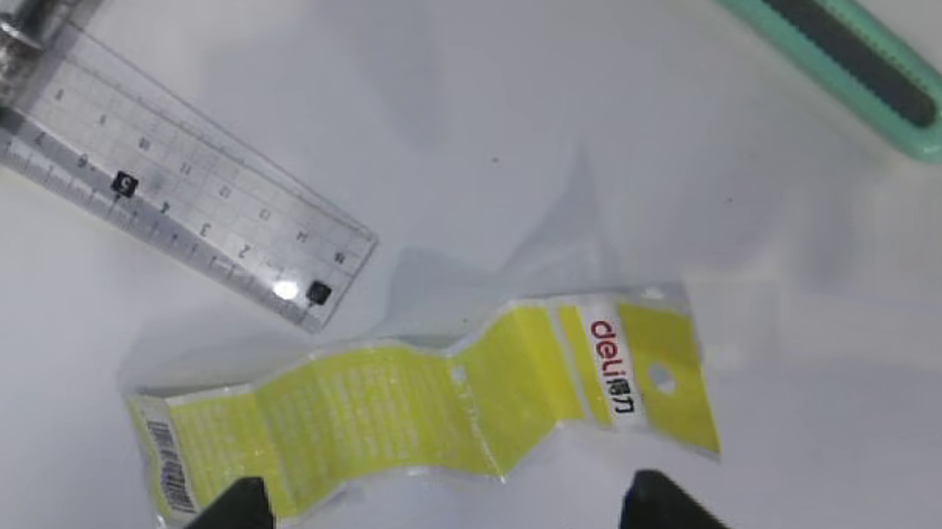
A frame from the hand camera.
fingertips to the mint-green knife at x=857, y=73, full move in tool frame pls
right 9.1 centimeters, up 5.7 centimeters, forward 7.1 centimeters
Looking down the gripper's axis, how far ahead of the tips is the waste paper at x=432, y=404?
about 6.1 centimeters
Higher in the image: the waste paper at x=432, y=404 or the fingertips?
the waste paper at x=432, y=404
